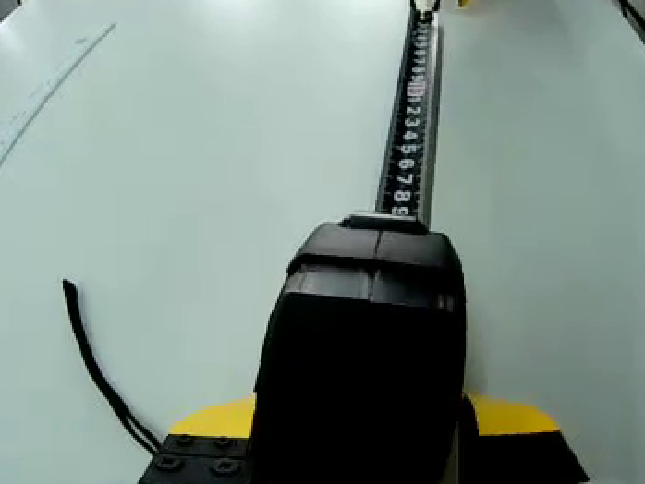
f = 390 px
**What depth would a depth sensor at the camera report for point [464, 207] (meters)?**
Roughly 0.182m from the viewpoint.

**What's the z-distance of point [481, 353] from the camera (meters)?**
Its depth is about 0.147m.

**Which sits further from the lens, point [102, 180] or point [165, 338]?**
Looks like point [102, 180].

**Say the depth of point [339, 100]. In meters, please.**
Maybe 0.233m.

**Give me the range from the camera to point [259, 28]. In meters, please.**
It's 0.296m away.

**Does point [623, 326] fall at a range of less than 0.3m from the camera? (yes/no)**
yes

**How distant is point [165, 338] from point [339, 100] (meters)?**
Best guess: 0.168m.

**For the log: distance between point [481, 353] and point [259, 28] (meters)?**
Looks like 0.296m.

